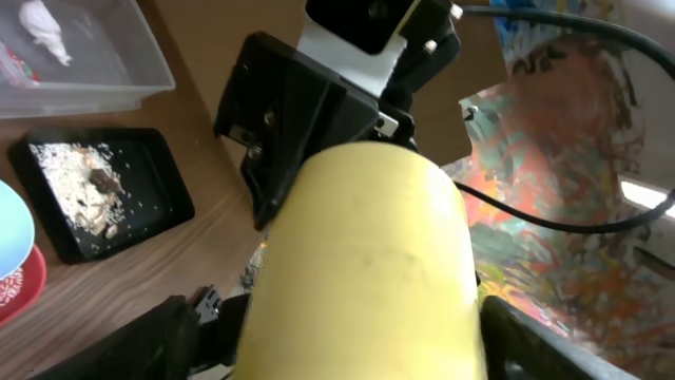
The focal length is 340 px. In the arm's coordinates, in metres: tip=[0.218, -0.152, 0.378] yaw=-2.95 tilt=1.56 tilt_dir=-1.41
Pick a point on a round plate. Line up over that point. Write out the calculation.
Round plate: pixel (17, 227)
Spot straight below the gripper: (334, 311)
Gap right in the picture ≈ -0.020 m
Gap up in the picture ≈ 0.227 m
Picture right, in the arm's axes = (cos(yaw), sin(yaw)) = (cos(-2.95), sin(-2.95)) = (-0.982, -0.190)
Picture up, in the arm's axes = (-sin(yaw), cos(yaw)) = (0.190, -0.982)
Move = gap right · picture right + gap up · picture up = -0.020 · (-0.982, -0.190) + 0.227 · (0.190, -0.982) = (0.063, -0.219) m
New position = tip + move = (0.218, -0.152) + (0.063, -0.219) = (0.281, -0.371) m
Length of the move = √(0.063² + (-0.219)²) = 0.228 m
Lined up before the move (within 0.02 m)? 0.228 ≥ 0.02, so no
